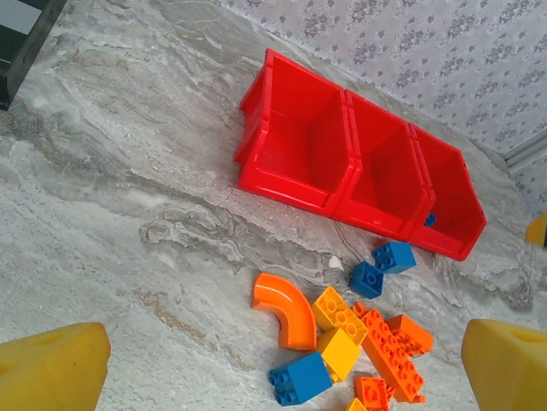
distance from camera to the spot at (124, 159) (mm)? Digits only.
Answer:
353
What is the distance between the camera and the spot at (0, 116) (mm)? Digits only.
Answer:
313
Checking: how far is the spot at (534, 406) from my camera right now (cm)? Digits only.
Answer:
6.7
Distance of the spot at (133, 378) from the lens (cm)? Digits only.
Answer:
26.6
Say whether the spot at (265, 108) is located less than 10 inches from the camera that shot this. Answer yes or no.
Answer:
no
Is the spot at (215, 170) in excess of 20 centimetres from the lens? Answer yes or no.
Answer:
yes
